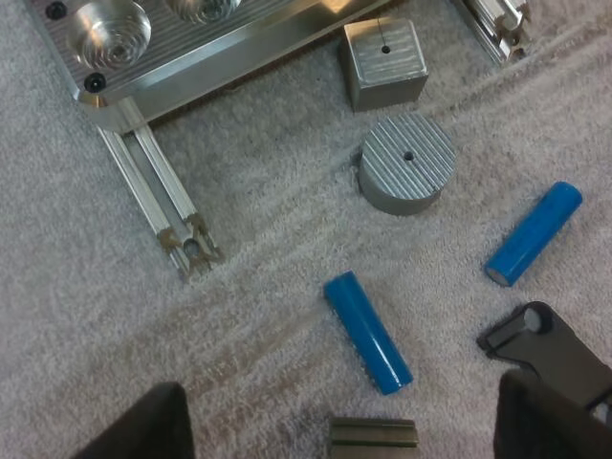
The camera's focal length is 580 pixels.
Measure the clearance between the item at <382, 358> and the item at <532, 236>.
around 0.064 m
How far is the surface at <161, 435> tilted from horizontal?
around 84°
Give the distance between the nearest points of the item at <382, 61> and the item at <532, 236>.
around 0.089 m
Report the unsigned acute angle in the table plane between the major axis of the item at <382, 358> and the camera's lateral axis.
around 62°
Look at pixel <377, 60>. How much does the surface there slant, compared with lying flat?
around 1°
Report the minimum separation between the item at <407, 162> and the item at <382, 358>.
around 0.040 m
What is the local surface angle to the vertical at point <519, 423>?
around 4°
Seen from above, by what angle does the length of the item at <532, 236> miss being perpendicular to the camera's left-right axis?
around 41°
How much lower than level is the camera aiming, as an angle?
around 75°
